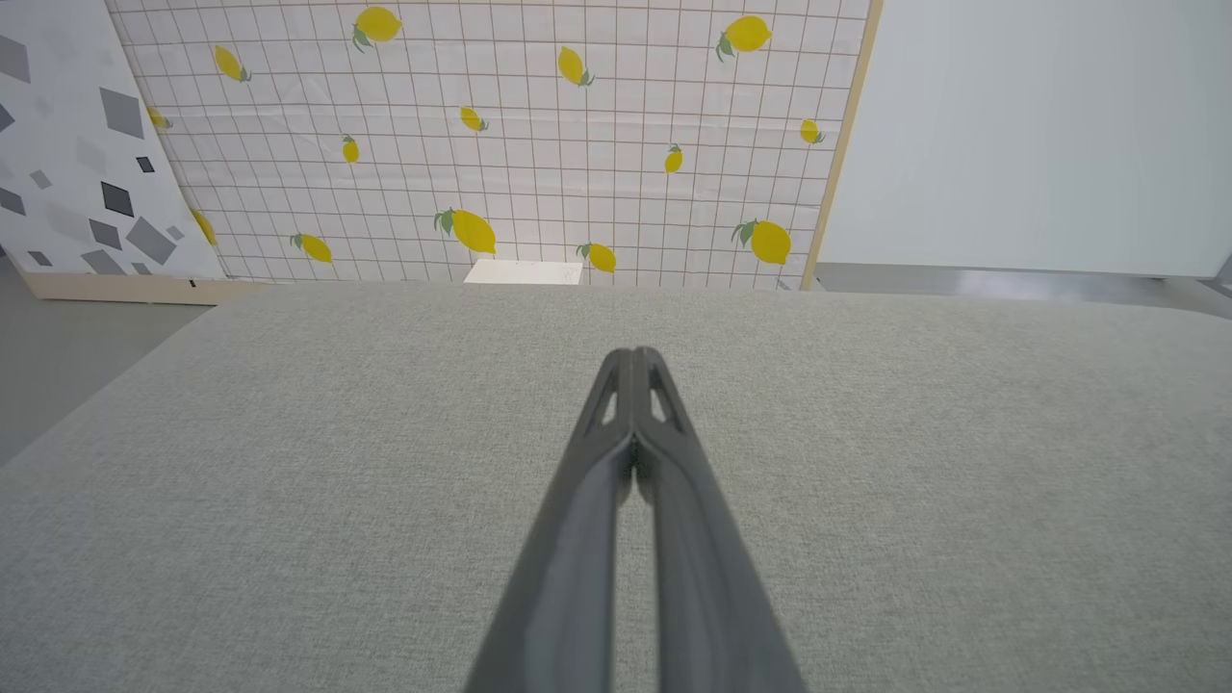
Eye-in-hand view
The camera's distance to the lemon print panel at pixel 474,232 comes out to 935mm.
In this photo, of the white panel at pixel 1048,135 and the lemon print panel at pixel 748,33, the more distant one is the white panel.
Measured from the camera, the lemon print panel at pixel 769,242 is 915mm away.
